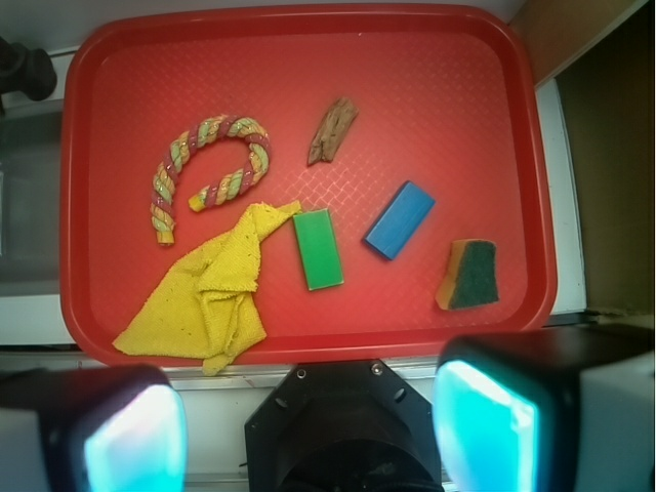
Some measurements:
Operator: Imagine arms parked at each side of the frame. Which arm, left or right, would need to stretch more to reach the red tray seen at 461,41?
Robot: Left
Operator: To protect a centred gripper from the yellow cloth seen at 211,291, on which side should a bumper pad go, left or right?
Robot: Left
Operator: If you stood in front of the camera looking at it, would the yellow cloth seen at 211,291 be on your left?
Robot: No
